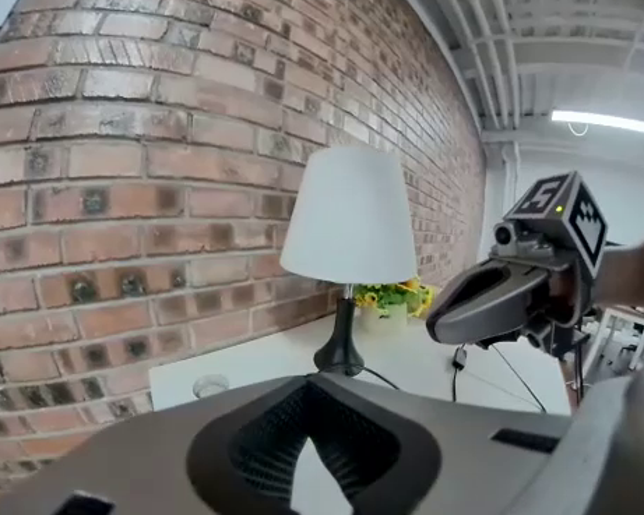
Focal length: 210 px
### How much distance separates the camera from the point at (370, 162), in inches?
9.9 in from the camera.

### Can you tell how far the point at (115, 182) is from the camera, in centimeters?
Close to 21.0 cm.

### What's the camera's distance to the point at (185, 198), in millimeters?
Its depth is about 288 mm.

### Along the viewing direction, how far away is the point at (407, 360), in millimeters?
That's 385 mm.

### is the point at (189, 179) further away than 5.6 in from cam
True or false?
true

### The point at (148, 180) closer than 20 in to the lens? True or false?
true

